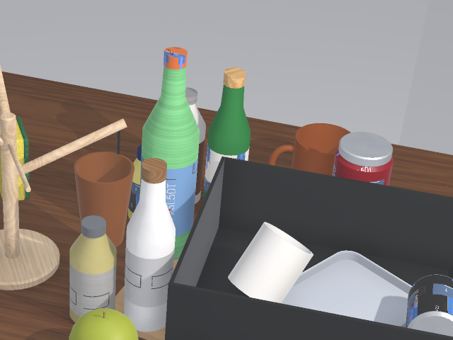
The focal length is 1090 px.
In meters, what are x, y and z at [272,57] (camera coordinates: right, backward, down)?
(0.155, -3.640, -0.374)

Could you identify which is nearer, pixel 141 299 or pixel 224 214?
pixel 141 299

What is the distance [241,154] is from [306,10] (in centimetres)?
252.3

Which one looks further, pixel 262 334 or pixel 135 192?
pixel 135 192

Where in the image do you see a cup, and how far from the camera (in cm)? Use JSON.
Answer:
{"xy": [105, 194], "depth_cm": 139.2}

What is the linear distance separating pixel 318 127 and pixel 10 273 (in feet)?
1.715

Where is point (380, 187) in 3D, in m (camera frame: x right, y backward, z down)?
(0.210, -1.491, 0.024)

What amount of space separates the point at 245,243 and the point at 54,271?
0.276 meters

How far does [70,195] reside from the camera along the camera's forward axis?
1626mm

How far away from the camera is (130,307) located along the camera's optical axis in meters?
1.369

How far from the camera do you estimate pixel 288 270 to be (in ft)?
4.529

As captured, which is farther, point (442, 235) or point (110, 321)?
point (442, 235)

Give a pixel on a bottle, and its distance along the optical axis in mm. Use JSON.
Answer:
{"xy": [175, 144], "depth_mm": 1411}

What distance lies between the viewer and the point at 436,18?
13.188 ft

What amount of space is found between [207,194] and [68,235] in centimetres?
23.0

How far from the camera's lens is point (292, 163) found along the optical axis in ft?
5.399

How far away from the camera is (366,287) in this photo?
58.38 inches

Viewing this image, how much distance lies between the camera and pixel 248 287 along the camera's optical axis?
4.528 feet

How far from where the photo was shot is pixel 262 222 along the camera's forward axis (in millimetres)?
1562
